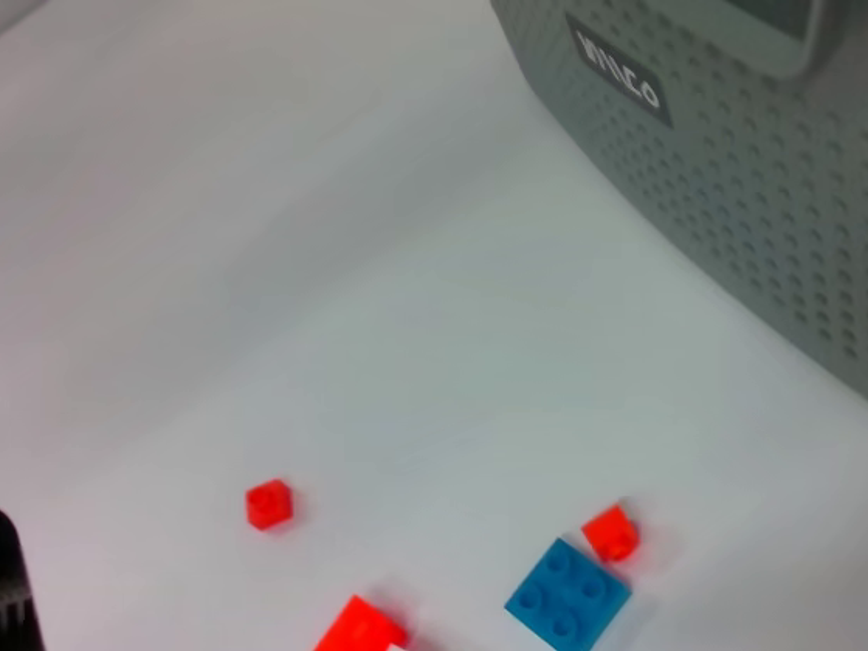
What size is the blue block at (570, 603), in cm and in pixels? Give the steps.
Actual size ≈ 3.3 cm
Opposite edges: (531, 573), (605, 629)
Size in the image = sqrt((605 - 531)^2 + (629 - 573)^2) = 93 px
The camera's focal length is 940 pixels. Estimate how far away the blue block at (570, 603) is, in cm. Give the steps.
Distance = focal length * actual size / size in the image = 940 * 3.3 / 93 = 33.4 cm
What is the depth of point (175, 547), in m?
0.406
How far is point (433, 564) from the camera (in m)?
0.356
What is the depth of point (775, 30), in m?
0.207
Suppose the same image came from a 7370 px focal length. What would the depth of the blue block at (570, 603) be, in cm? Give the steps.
Distance = focal length * actual size / size in the image = 7370 * 3.3 / 93 = 261.5 cm
